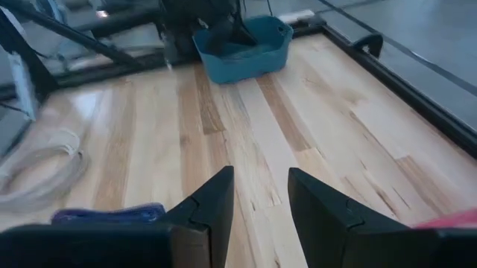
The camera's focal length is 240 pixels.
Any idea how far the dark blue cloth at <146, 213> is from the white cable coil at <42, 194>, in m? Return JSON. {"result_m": 0.173}
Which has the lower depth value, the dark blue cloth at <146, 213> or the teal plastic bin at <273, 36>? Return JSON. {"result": "dark blue cloth"}
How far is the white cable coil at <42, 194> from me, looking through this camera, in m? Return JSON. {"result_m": 0.352}
